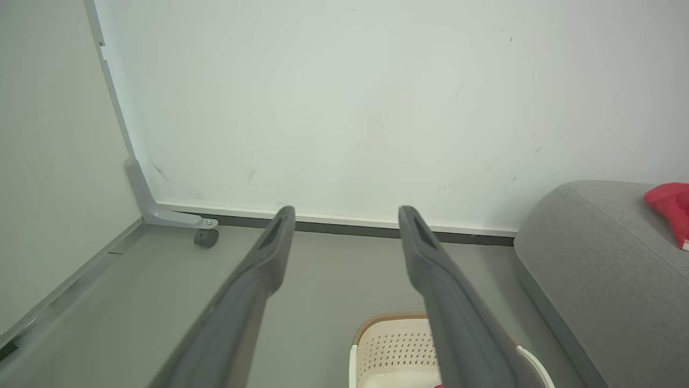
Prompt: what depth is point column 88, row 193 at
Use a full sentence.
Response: Point column 88, row 193 has a depth from the camera of 0.536 meters.

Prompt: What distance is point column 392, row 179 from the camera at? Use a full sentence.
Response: Point column 392, row 179 has a depth from the camera of 0.734 meters.

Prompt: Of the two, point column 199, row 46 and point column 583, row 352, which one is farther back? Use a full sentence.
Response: Between point column 199, row 46 and point column 583, row 352, the more distant from the lens is point column 199, row 46.

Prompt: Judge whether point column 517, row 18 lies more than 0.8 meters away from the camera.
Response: No.

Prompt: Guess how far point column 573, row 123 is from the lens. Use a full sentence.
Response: Point column 573, row 123 is at a depth of 0.649 meters.

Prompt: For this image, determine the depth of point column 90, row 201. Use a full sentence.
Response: The camera depth at point column 90, row 201 is 0.544 meters.

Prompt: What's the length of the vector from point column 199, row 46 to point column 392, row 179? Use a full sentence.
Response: Point column 199, row 46 and point column 392, row 179 sit about 0.560 meters from each other.

